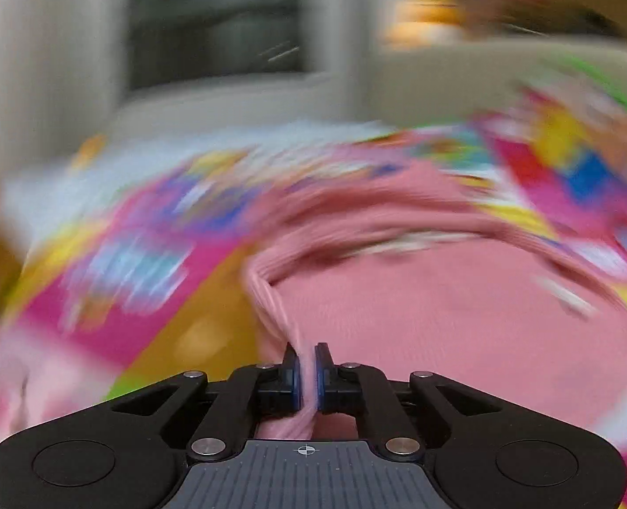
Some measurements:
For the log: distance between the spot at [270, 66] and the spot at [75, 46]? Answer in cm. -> They're about 141.6 cm apart.
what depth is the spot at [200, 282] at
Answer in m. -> Approximately 0.273 m.
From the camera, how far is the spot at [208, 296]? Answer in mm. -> 256 mm.
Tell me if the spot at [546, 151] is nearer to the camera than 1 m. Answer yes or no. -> Yes
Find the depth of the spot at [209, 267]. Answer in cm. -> Estimated at 29.5 cm.
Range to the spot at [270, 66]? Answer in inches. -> Roughly 78.4 in.
